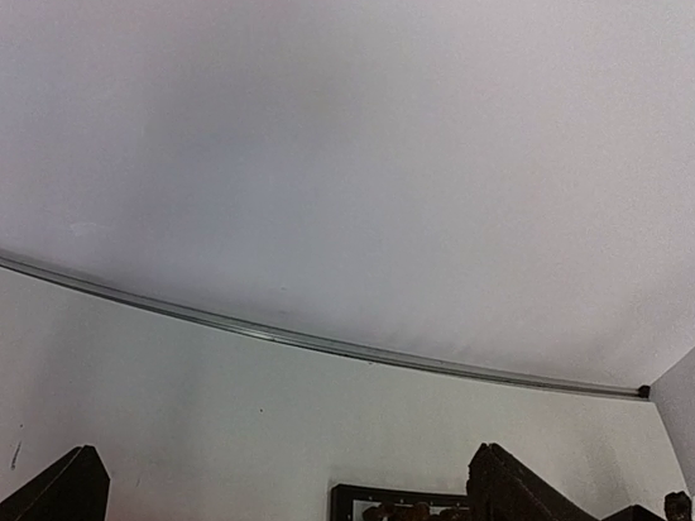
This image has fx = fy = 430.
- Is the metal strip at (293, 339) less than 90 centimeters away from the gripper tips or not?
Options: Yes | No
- Yes
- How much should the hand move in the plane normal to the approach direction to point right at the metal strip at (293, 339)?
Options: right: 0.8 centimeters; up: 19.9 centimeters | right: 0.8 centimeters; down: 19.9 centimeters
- right: 0.8 centimeters; down: 19.9 centimeters
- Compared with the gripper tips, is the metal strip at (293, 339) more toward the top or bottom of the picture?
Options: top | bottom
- top
